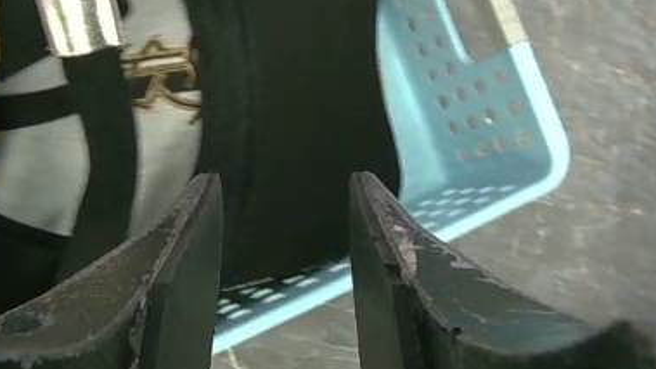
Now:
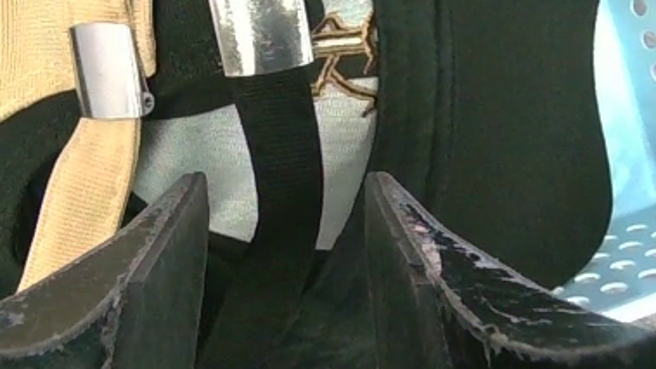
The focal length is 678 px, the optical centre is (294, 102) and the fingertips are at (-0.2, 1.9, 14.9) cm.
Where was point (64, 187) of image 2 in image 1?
out of view
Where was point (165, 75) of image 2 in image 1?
[6, 62]
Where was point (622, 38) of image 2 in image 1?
[402, 52]
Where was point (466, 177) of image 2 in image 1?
[281, 167]
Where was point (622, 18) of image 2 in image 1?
[399, 34]
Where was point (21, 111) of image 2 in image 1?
out of view
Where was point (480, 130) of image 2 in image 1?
[287, 125]
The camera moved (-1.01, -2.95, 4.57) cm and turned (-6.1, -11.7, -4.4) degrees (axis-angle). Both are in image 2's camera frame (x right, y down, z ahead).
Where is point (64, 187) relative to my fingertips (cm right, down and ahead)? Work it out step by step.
Match in image 1: out of view, so can't triangulate
Depth ≈ 14.5 cm
Right of the camera = (x - centre x) · depth / focal length = (64 - 294) · 14.5 / 678 = -4.9 cm
Down from the camera = (y - centre y) · depth / focal length = (187 - 102) · 14.5 / 678 = 1.8 cm
From the fingertips = (right, down, depth) - fingertips = (-4.9, 1.8, 14.5) - (-0.2, 1.9, 14.9) = (-4.7, -0.1, -0.4) cm
Would the fingertips close on that exact spot? maybe
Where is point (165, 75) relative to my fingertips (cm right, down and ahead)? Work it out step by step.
Match in image 1: (6, 62)
Lens distortion: small
With the camera's turn undone = (6, 62) rotated by (6.1, 11.7, 4.4) degrees = (162, -22)
Parallax in y = -22 - 75 = -97 px
Pixels from centre = -22 - 102 = -124 px
Depth = (focal length · move down - pixels from centre · move ahead) / parallax = (678 · (-2.95) - (-124) · 4.57) / (-97) = (-2000.1 - (-566.68)) / (-97) = -1433.42 / (-97) = 14.8 cm
Right of the camera = (x - centre x) · depth / focal length = (165 - 294) · 14.8 / 678 = -2.8 cm
Down from the camera = (y - centre y) · depth / focal length = (75 - 102) · 14.8 / 678 = -0.6 cm
From the fingertips = (right, down, depth) - fingertips = (-2.8, -0.6, 14.8) - (-0.2, 1.9, 14.9) = (-2.6, -2.5, -0.1) cm
Would the fingertips close on that exact spot? no
